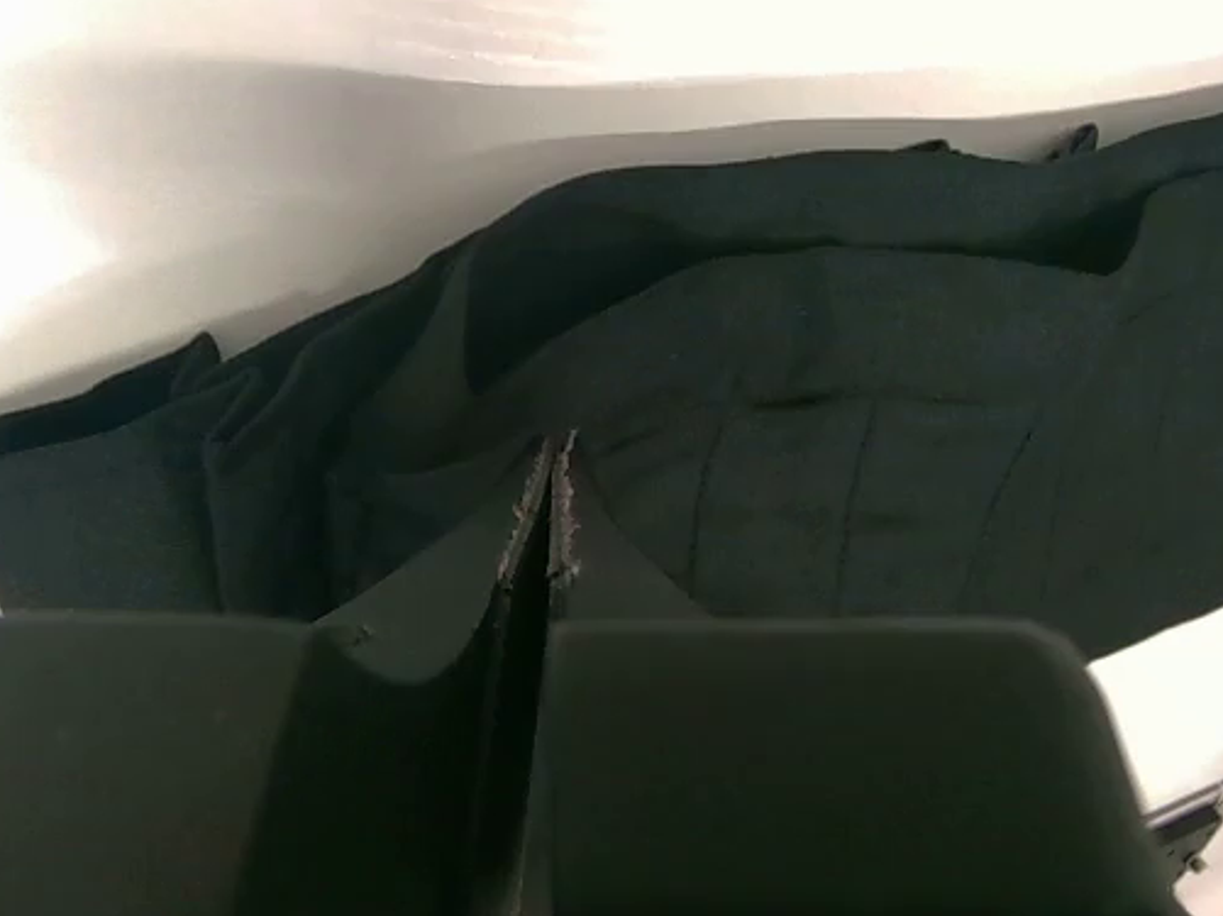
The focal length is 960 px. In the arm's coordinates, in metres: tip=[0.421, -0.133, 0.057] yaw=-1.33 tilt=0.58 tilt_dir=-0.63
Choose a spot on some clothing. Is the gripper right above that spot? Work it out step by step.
Clothing: at (1060, 394)
Where the gripper would land: (470, 345)
Gap right in the image: about 0.170 m
Gap up in the image: about -0.056 m
Image right, in the arm's axes = (cos(yaw), sin(yaw)) = (cos(-1.33), sin(-1.33)) = (0.238, -0.971)
Image up, in the arm's axes = (-sin(yaw), cos(yaw)) = (0.971, 0.238)
Move = gap right * image right + gap up * image up = 0.170 * (0.238, -0.971) + (-0.056) * (0.971, 0.238) = (-0.014, -0.178) m
New position = tip + move = (0.421, -0.133) + (-0.014, -0.178) = (0.407, -0.311) m
Distance to move = sqrt((-0.014)^2 + (-0.178)^2) = 0.179 m
Lined up (within 0.02 m)? 0.179 >= 0.02, so no
